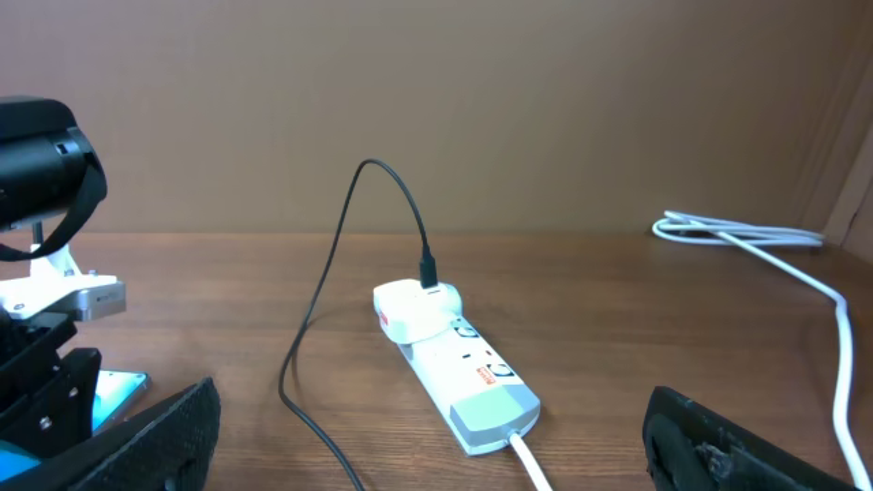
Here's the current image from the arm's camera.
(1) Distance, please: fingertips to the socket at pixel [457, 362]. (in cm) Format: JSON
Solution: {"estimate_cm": 26.8}
